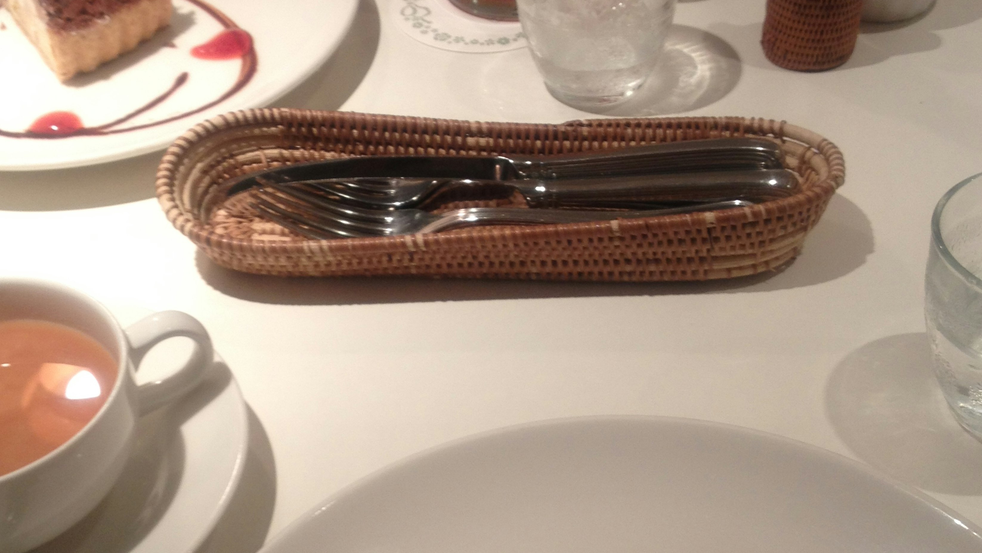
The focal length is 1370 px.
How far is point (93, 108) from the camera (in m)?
0.556
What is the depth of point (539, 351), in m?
0.434
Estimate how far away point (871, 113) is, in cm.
51.4
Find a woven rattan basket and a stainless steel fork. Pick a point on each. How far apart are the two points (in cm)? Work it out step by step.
Woven rattan basket: pixel (486, 244), depth ≈ 44.0 cm
Stainless steel fork: pixel (448, 220), depth ≈ 44.9 cm
Difference across the image ≈ 1.5 cm
Depth difference = 44.9 − 44.0 = 0.9 cm
Distance = √(difference across the image² + depth difference²) = √(1.5² + 0.9²) = 1.7 cm
